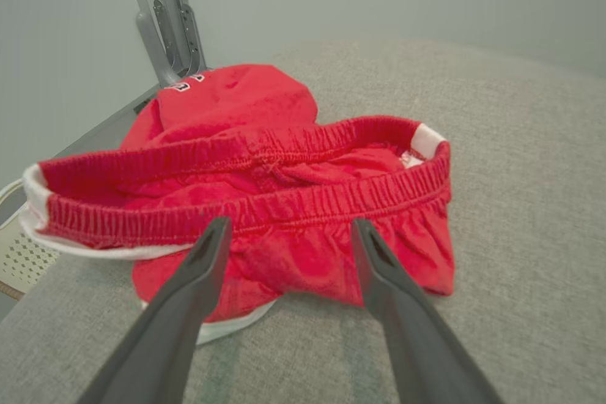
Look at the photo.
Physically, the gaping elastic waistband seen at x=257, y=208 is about 18.5 cm in length.
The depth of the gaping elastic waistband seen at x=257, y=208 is 13.0 cm.
